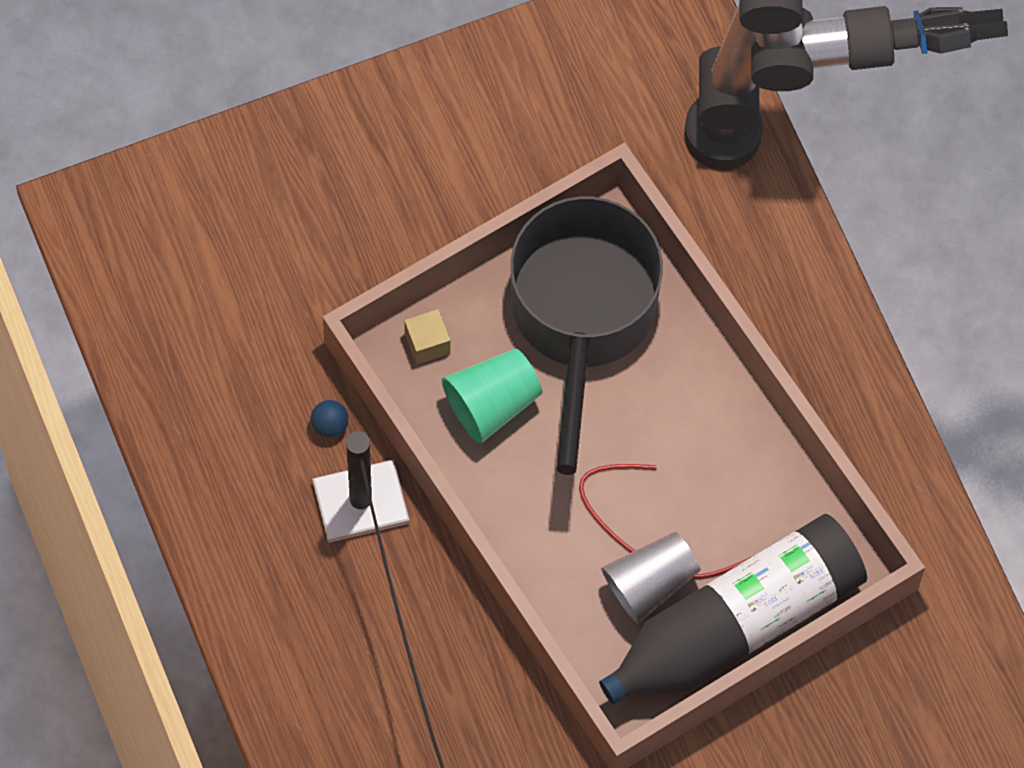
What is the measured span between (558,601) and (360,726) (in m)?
0.26

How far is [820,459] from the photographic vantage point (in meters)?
4.92

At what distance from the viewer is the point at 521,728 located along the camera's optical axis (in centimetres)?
482.6

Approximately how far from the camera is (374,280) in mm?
5019

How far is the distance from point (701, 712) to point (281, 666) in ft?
1.52

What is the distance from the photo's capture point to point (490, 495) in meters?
4.92

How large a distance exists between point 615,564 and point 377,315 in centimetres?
40.7

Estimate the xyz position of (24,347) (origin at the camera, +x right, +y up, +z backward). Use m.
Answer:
(-0.501, 0.038, -4.555)

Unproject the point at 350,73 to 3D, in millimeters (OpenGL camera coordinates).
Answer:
(-186, 358, -5114)

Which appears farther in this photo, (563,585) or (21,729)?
(21,729)

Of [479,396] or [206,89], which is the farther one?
[206,89]

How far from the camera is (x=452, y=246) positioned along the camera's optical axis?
4954 millimetres

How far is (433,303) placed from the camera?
197.10 inches

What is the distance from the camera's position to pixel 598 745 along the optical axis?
4798 millimetres

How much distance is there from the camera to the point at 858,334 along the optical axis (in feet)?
16.41

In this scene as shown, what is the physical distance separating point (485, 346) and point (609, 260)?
0.574 ft

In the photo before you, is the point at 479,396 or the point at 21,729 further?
the point at 21,729

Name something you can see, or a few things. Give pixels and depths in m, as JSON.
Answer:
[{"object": "ball", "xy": [329, 419], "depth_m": 4.912}]
